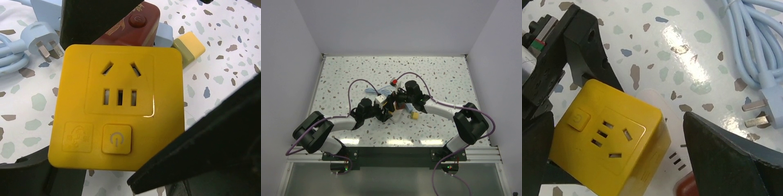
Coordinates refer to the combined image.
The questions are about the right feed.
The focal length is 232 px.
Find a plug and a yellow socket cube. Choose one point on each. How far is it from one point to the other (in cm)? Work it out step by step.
Plug: at (774, 113), depth ≈ 18.3 cm
Yellow socket cube: at (612, 142), depth ≈ 13.4 cm
Offset in the image plane ≈ 12.9 cm
Depth offset = 18.3 − 13.4 = 4.9 cm
Total distance = √(offset in the image plane² + depth offset²) = √(12.9² + 4.9²) = 13.8 cm
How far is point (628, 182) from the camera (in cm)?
13.0
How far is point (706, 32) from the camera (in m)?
0.26
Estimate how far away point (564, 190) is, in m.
0.27
